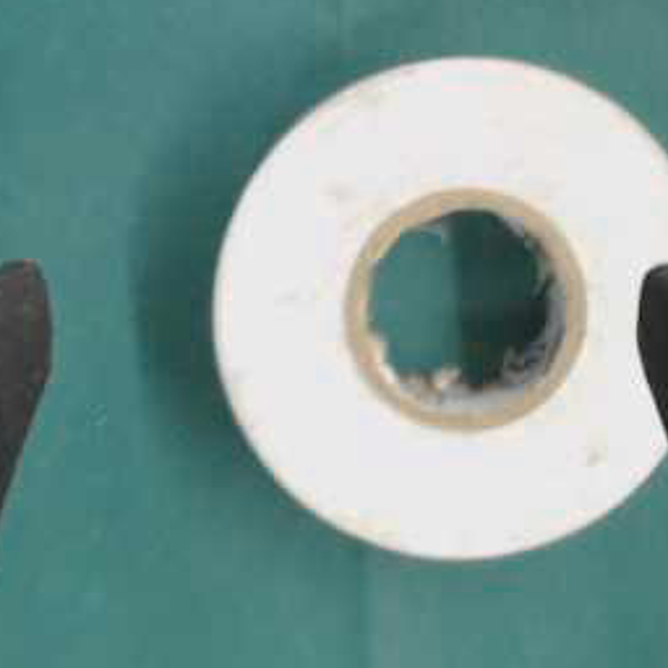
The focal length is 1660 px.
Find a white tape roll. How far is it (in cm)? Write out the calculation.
Position in the image: (424, 468)
Endpoints: (395, 550), (513, 63)
Apparent size = √((513 − 395)² + (550 − 63)²) = 501 px
Real size ≈ 7.5 cm
Distance = focal length × real size / apparent size = 1660 × 7.5 / 501 = 24.9 cm
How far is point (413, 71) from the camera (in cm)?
24.5
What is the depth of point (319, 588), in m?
0.270
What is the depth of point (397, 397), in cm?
24.9
